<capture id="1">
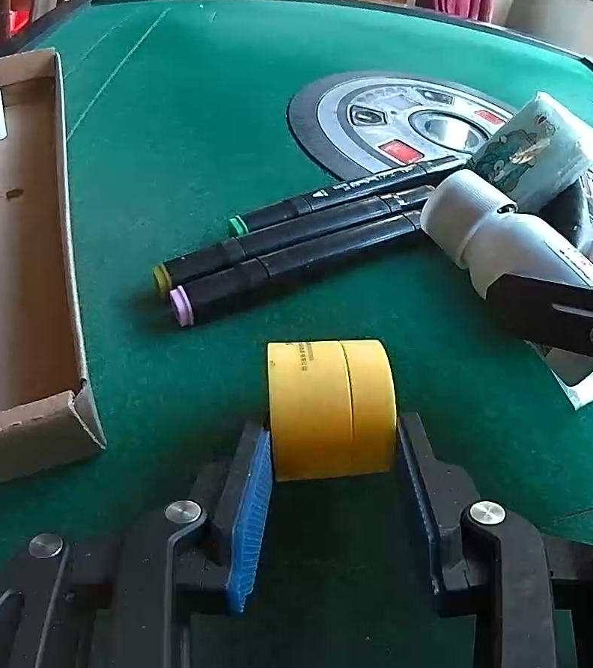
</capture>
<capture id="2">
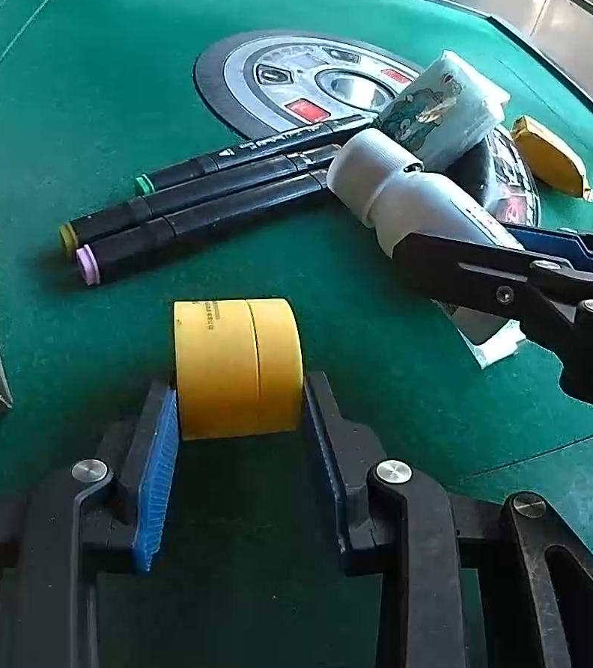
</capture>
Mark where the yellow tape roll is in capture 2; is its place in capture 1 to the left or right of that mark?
Right.
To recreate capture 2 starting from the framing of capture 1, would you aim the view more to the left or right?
Right.
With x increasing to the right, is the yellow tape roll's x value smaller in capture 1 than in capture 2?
No.
